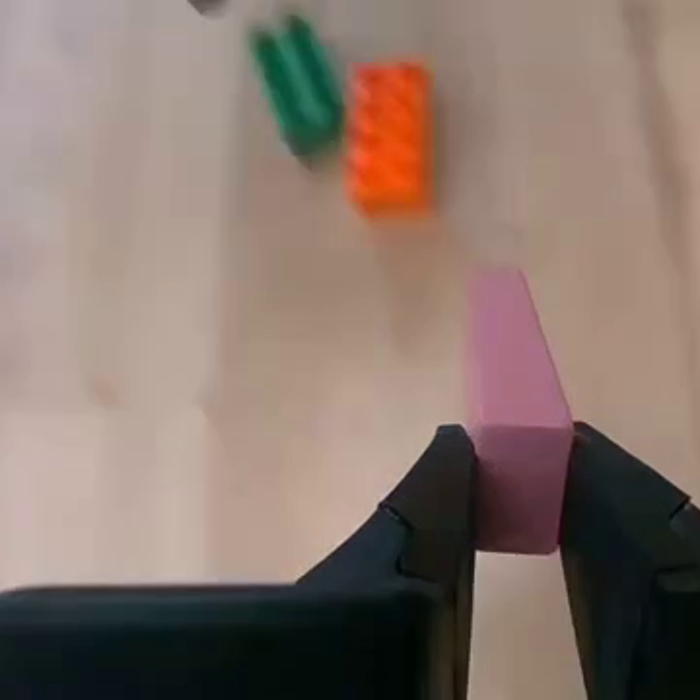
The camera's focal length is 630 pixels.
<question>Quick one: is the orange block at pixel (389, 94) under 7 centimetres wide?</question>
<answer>Yes</answer>
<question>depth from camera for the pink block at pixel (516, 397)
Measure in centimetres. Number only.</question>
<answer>10.3</answer>
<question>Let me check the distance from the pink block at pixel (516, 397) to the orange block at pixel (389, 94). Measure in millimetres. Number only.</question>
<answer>203</answer>
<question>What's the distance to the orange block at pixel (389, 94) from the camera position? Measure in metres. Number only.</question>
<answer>0.266</answer>
